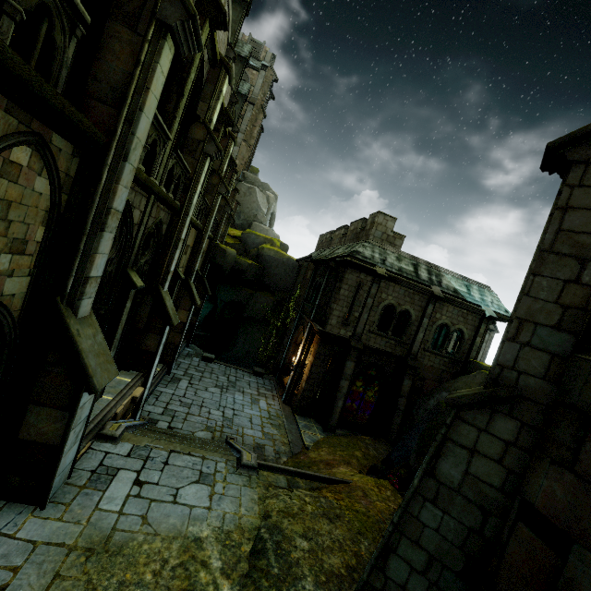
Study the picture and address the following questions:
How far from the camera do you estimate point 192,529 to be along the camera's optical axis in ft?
20.0

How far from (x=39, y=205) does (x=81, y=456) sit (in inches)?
229

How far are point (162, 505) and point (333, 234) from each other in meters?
24.7

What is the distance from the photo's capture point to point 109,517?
5730mm

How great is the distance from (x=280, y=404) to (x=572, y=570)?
53.5 ft

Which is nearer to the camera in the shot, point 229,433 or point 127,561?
point 127,561

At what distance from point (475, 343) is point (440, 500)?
647 inches

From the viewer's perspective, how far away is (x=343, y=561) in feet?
20.4

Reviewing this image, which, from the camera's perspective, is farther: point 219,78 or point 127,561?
point 219,78

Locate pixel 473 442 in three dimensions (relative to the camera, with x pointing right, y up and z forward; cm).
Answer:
(269, -223, 447)

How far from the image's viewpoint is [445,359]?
1831cm

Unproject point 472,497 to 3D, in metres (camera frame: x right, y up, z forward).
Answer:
(2.62, -2.99, 4.38)

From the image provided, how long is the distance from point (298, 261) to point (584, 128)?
22469 millimetres

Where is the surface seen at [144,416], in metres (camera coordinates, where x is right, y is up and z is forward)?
(-6.37, -5.12, 12.47)

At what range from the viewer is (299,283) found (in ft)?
87.0

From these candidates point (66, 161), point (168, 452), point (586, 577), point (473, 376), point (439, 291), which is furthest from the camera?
point (439, 291)

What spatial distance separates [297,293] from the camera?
87.2ft

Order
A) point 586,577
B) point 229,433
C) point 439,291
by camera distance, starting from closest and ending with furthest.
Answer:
point 586,577 → point 229,433 → point 439,291

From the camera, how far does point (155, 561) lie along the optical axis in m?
5.23

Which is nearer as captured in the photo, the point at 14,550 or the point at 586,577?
the point at 586,577

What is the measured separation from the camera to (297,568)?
19.3ft

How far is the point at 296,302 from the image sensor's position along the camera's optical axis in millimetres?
26016

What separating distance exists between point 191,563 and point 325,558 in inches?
107
